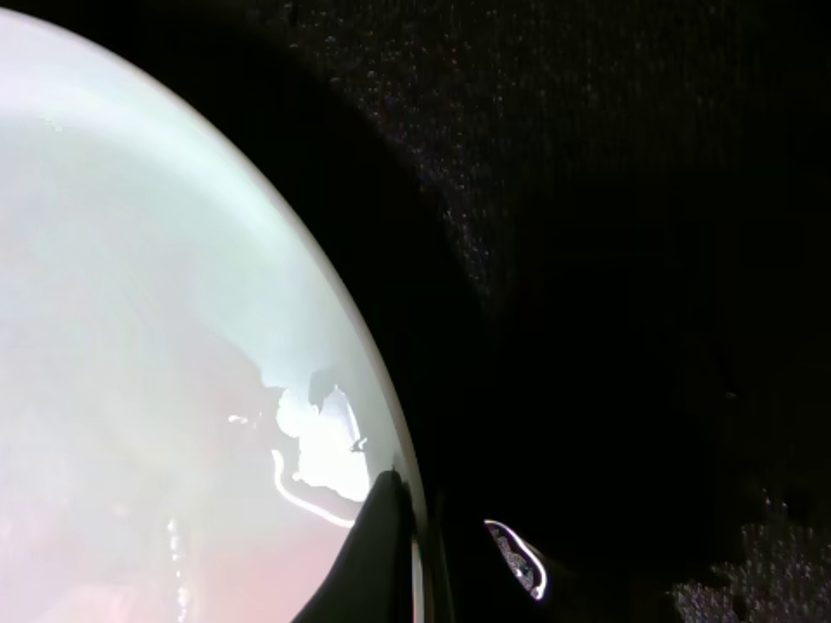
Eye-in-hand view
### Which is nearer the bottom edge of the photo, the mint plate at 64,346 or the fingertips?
the fingertips

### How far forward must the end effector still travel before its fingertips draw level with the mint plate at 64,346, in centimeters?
roughly 3.6 centimeters

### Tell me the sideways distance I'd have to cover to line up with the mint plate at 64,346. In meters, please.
left 0.075 meters

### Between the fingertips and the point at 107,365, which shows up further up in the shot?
the point at 107,365

